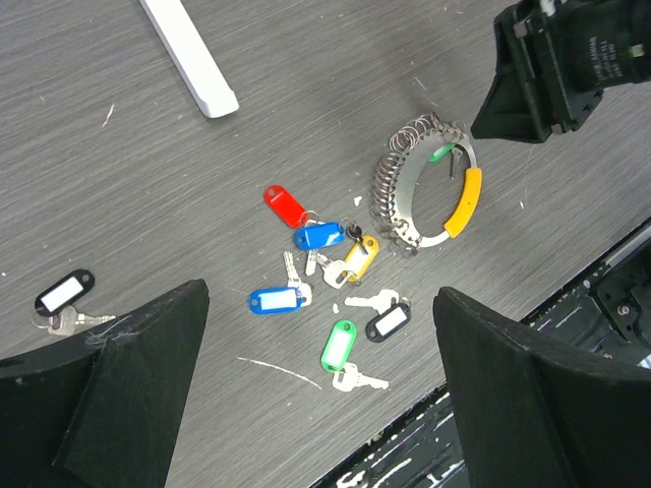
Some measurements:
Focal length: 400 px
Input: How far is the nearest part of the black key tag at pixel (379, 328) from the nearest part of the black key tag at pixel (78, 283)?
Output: Roughly 24 centimetres
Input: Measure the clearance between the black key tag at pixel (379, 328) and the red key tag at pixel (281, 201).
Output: Roughly 11 centimetres
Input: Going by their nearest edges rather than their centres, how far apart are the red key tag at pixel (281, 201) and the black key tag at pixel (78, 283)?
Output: Roughly 16 centimetres
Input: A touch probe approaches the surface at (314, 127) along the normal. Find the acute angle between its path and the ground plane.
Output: Roughly 90°
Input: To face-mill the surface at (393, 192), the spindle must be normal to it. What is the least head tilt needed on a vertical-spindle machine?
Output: Roughly 3°
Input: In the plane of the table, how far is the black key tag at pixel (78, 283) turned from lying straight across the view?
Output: Roughly 40°
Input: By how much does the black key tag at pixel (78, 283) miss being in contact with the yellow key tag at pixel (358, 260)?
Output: Roughly 21 centimetres
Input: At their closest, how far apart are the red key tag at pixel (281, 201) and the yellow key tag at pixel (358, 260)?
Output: Roughly 5 centimetres
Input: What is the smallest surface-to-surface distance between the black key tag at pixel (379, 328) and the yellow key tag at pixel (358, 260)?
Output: Roughly 4 centimetres
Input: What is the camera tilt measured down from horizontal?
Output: Roughly 75°
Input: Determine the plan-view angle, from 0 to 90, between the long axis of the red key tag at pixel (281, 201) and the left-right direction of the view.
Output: Roughly 44°
